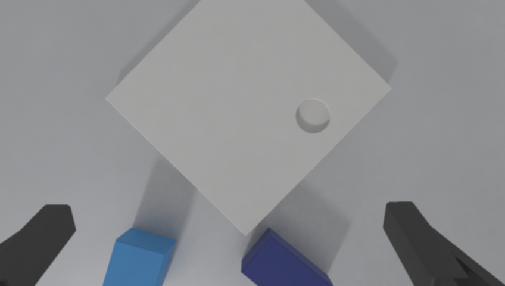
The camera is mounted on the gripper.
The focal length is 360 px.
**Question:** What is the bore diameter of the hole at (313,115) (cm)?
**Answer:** approx. 2.7 centimeters

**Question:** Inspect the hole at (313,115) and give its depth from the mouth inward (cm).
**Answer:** approx. 0.4 centimeters

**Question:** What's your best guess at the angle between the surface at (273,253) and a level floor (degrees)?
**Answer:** approx. 0°

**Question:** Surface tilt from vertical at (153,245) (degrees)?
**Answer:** approx. 0°

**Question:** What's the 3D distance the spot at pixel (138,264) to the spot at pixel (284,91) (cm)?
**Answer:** approx. 16.7 centimeters

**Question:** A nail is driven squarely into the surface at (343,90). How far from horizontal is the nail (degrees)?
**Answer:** approx. 90°

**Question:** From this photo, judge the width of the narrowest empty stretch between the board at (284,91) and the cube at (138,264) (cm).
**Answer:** approx. 4.4 centimeters

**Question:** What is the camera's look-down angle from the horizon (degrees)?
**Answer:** approx. 89°

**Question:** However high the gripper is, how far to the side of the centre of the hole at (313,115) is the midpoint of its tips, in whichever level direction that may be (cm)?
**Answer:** approx. 7.2 centimeters

